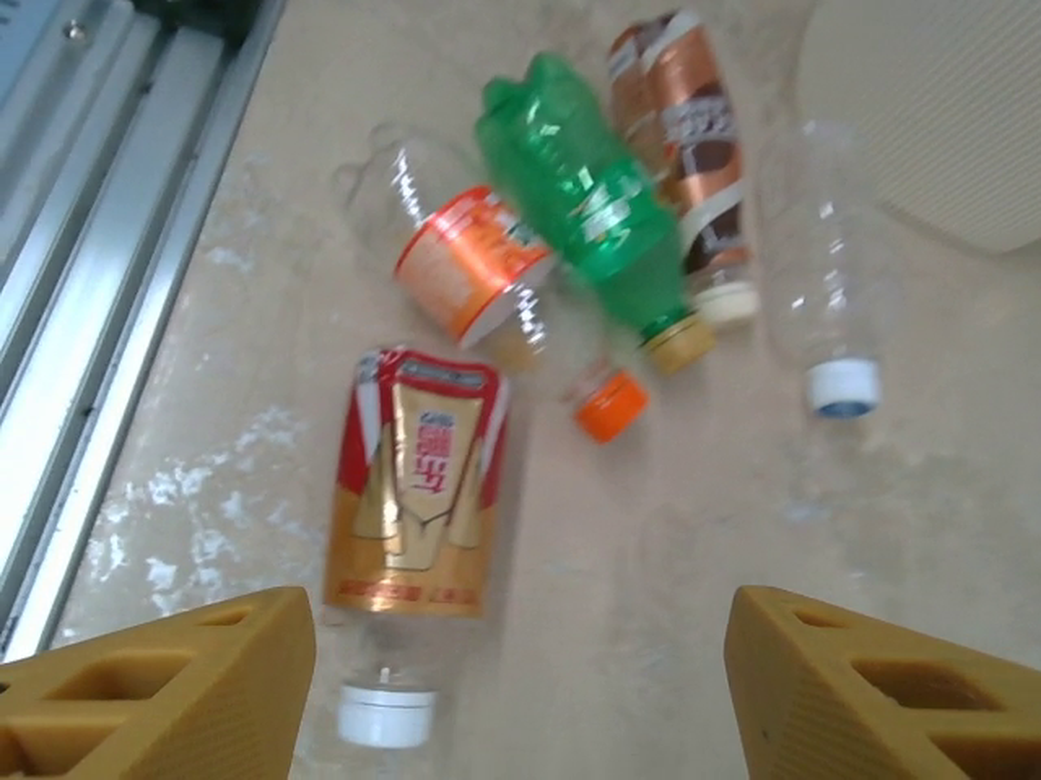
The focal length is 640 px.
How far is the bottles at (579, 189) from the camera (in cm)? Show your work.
Physical size ~ 14.0 cm
Endpoints: (506, 78), (670, 328)
Apparent size = sqrt((670 - 506)**2 + (328 - 78)**2) = 299 px
Distance = focal length * physical size / apparent size = 640 * 14.0 / 299 = 30.0 cm
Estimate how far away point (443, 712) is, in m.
0.24
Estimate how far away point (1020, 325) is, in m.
0.42
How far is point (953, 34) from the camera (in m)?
0.33
